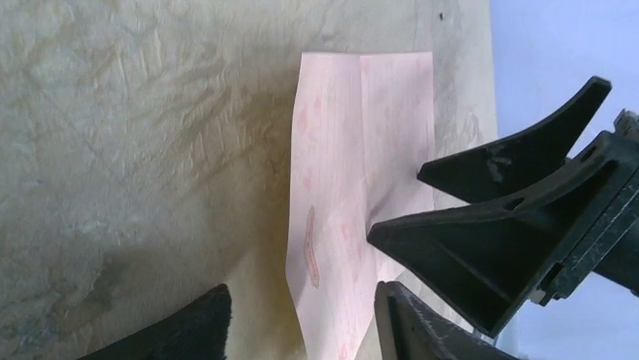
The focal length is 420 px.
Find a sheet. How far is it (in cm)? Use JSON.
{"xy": [362, 136], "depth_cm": 22.9}
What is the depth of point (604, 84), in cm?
22.6
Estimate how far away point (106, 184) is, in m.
0.112
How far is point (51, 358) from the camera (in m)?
0.103
